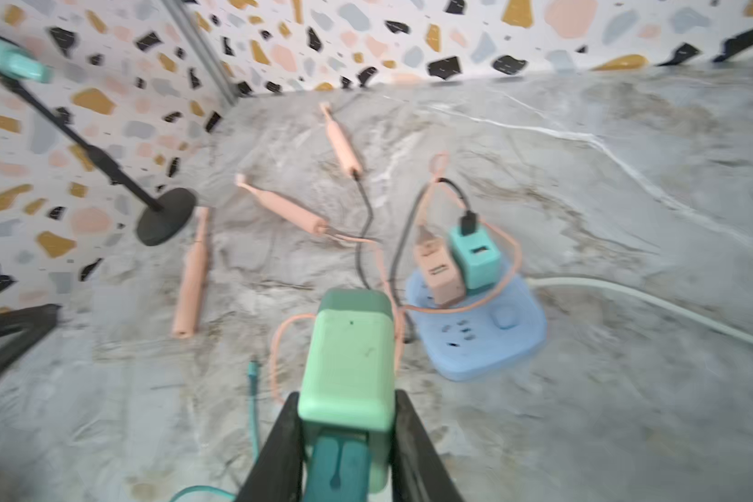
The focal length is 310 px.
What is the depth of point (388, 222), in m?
0.38
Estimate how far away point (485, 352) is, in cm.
23.8
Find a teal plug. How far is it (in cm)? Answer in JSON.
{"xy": [477, 255], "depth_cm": 23.4}
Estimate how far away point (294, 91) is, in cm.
70.3
